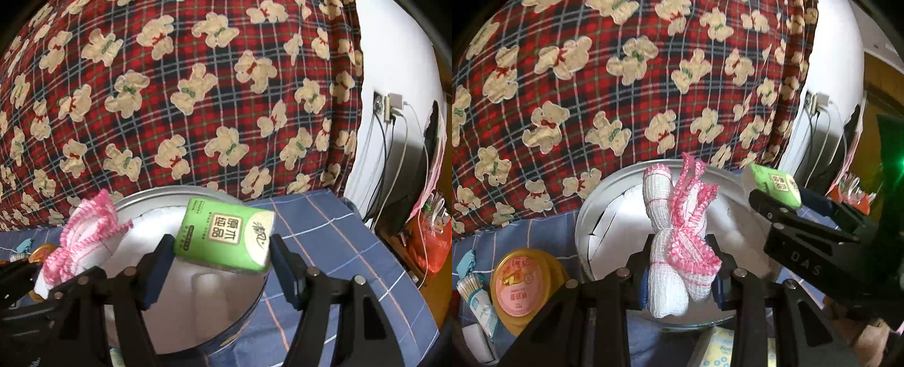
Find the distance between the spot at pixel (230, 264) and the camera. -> About 0.103 m from the camera.
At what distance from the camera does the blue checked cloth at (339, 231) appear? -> Somewhere near 0.267 m.
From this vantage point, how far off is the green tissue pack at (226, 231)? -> About 0.115 m.
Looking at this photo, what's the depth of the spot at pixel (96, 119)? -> 0.204 m, roughly.
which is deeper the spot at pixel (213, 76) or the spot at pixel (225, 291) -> Probably the spot at pixel (213, 76).
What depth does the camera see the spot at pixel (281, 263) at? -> Roughly 0.090 m.
